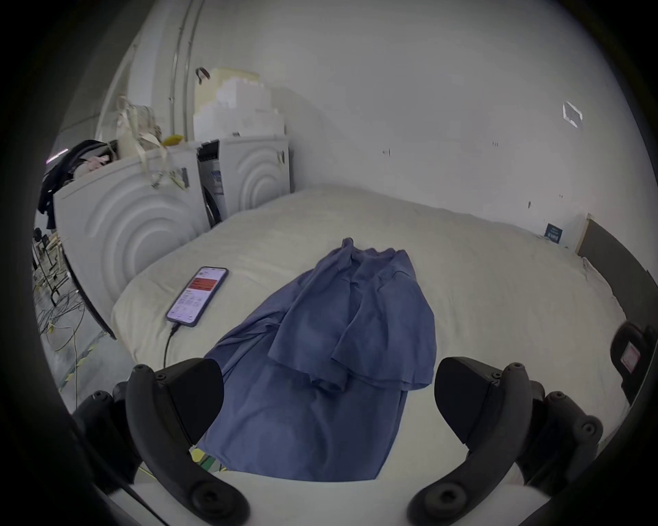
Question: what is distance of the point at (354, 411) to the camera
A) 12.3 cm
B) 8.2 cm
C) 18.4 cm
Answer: C) 18.4 cm

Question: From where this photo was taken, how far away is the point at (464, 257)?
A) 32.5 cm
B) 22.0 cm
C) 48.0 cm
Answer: C) 48.0 cm

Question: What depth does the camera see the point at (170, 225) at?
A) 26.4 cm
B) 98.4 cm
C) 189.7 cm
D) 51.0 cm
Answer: D) 51.0 cm

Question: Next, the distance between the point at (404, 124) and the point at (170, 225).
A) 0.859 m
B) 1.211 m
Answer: B) 1.211 m

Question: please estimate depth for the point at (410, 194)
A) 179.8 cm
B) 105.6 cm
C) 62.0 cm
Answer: B) 105.6 cm

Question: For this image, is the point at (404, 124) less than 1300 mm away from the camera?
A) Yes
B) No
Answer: A) Yes

